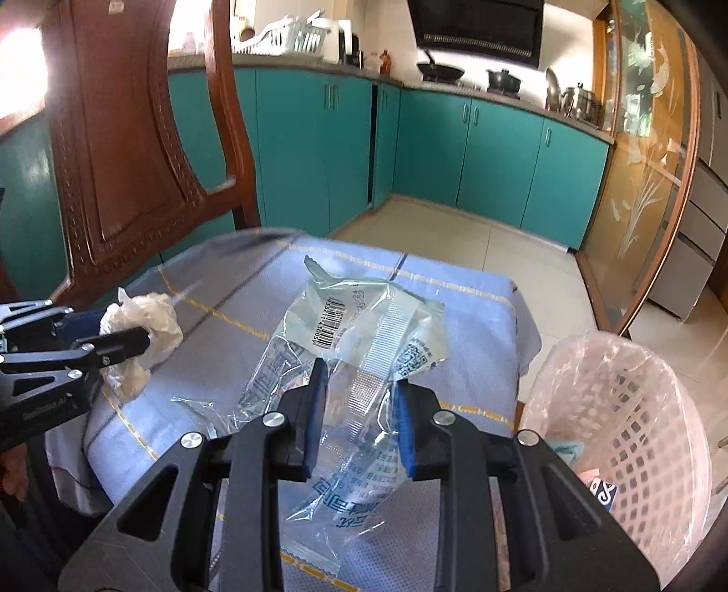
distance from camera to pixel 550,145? 1.107m
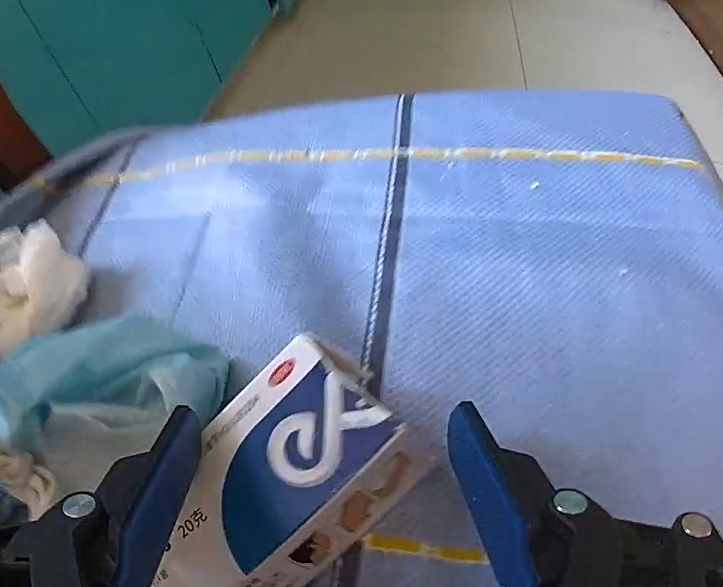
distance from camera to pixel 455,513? 0.122m
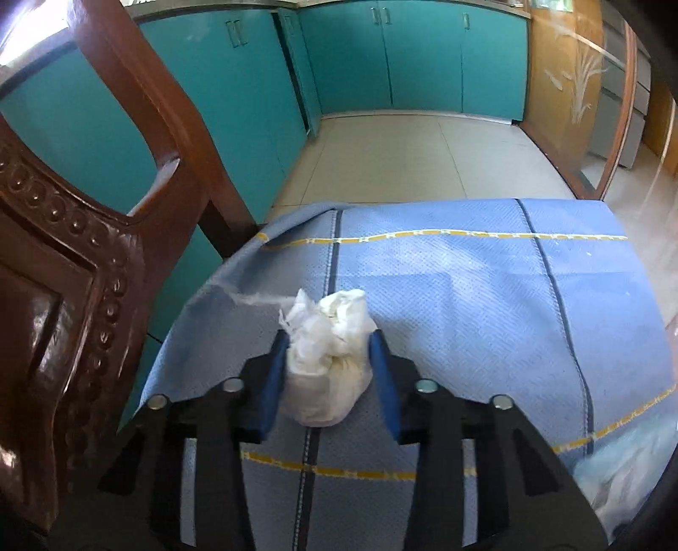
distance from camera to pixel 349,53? 1.026m
